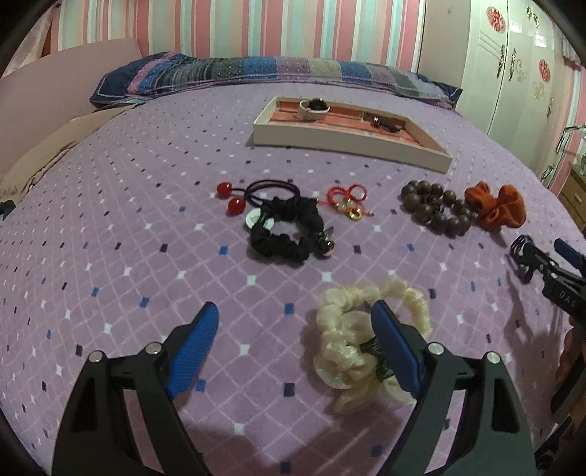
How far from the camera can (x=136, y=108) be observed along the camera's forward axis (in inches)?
26.45

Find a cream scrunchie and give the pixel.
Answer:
[351,329]

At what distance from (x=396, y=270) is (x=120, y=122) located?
0.882 metres

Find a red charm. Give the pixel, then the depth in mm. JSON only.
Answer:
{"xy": [348, 201], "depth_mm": 217}

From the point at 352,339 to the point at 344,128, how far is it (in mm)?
410

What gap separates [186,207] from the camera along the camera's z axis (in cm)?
20.3

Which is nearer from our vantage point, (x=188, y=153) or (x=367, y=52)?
(x=188, y=153)

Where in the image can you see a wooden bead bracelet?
(433, 212)

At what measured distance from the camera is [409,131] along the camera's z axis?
0.444m

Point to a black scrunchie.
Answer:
(284,234)

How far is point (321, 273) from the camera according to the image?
0.527ft

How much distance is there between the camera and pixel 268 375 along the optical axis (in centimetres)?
11.1

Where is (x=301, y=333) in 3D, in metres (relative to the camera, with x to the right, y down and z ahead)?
(0.005, 0.057, 0.129)

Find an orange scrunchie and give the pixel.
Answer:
(496,210)

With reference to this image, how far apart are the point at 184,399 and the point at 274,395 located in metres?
0.054

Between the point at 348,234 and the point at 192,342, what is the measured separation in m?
0.149

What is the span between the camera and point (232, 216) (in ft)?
0.650

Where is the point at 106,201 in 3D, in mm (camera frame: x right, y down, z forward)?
(-235, -48, 209)

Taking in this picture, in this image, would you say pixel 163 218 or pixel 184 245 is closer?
pixel 184 245

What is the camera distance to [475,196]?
0.208 metres

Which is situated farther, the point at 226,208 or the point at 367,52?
the point at 367,52

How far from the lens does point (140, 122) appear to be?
482mm
